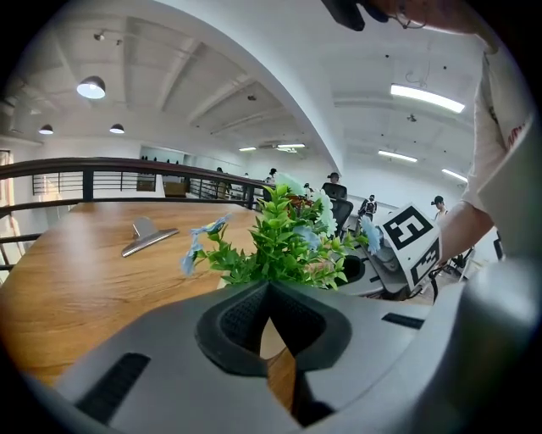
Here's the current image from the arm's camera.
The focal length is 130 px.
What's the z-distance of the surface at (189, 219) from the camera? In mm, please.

453 millimetres.

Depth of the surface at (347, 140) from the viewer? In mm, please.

3671 millimetres.

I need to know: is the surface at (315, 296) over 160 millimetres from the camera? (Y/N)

N.

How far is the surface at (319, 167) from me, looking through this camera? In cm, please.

474.1 centimetres.

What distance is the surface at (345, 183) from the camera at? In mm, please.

4390 millimetres.

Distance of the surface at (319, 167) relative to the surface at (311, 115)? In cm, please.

343.6 centimetres.

